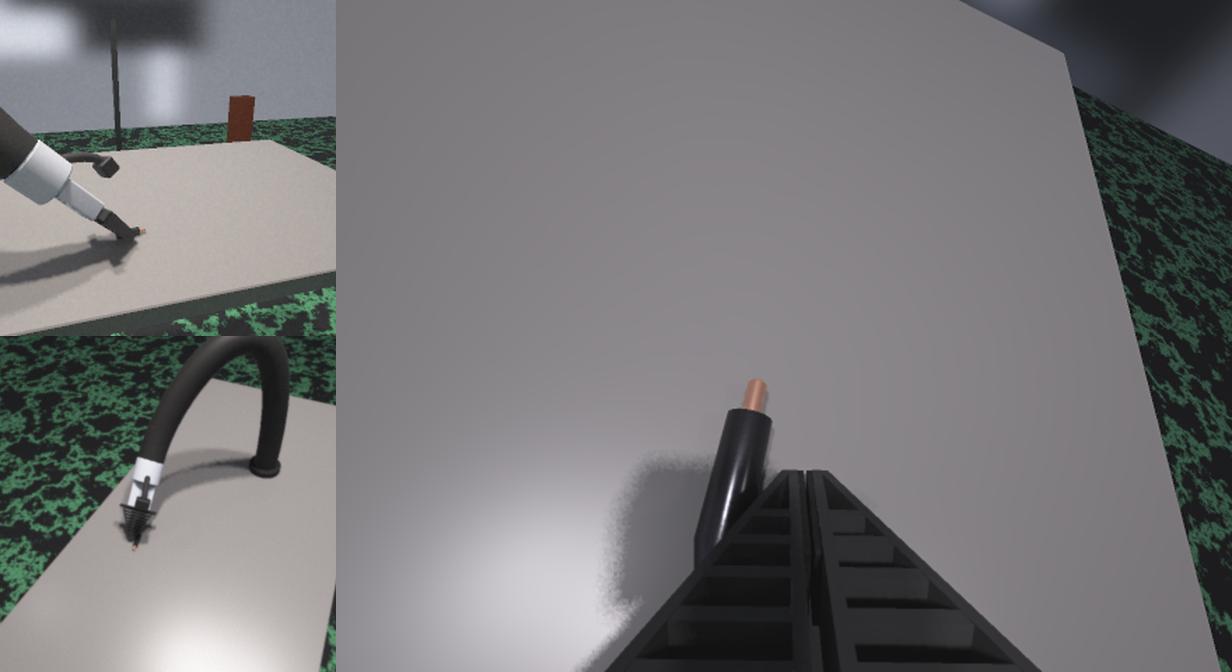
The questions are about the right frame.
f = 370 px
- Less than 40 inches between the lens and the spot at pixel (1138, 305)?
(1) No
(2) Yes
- 1
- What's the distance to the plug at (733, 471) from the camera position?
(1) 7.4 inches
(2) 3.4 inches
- 2
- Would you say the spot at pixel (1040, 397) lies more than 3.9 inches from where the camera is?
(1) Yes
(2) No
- 1
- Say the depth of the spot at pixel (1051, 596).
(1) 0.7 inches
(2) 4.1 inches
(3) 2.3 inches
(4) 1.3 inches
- 2
